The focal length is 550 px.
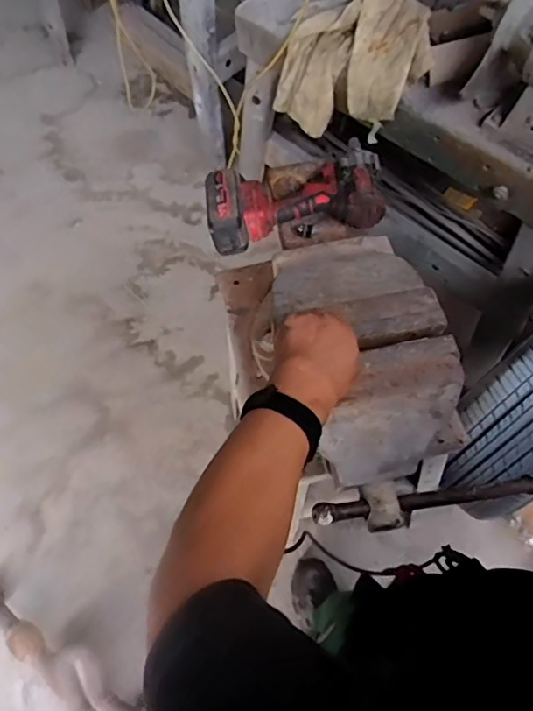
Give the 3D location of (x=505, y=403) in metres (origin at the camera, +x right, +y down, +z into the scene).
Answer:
(0.425, 0.084, 1.003)

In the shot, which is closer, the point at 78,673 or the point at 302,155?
the point at 78,673

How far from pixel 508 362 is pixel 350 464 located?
0.494 metres

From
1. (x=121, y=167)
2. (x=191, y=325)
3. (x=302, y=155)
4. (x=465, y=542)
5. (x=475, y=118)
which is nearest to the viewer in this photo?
(x=475, y=118)

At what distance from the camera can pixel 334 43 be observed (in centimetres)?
119.1

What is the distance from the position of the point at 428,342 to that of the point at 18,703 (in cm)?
135.0

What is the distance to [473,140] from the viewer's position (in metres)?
1.089

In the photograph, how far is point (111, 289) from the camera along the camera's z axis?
176.7 cm

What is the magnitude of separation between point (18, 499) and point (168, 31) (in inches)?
67.15

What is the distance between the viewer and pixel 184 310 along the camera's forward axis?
1.835m

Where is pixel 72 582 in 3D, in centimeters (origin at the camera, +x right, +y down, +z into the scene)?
(-51.9, 60.5, 147.9)

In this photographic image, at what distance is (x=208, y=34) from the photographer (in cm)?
145.8

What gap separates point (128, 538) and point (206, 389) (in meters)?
0.465

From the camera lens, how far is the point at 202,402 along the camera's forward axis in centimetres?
161.4

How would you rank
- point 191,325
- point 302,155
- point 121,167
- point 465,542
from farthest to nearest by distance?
1. point 121,167
2. point 191,325
3. point 302,155
4. point 465,542

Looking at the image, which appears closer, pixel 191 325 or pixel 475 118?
pixel 475 118

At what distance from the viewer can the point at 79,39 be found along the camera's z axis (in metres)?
2.234

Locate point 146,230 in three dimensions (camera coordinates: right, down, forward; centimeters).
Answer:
(-42.0, -43.7, 190.7)

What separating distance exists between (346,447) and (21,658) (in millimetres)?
1139

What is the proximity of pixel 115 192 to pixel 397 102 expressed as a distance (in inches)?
47.35

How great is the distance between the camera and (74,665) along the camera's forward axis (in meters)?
1.289

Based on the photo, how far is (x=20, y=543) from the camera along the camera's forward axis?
58.92 inches

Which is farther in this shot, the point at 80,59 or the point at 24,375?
the point at 80,59
